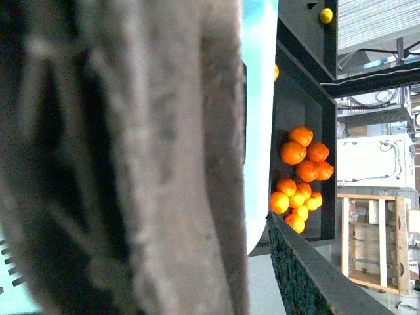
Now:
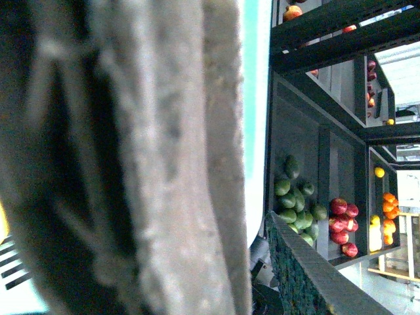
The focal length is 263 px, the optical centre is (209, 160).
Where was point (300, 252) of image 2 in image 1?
on the gripper
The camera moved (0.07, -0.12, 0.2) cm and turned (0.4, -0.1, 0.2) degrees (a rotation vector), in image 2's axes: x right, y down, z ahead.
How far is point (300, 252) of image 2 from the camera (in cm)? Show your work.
In image 1: it moves with the camera, so can't triangulate
Depth by eye ≈ 7.8 cm
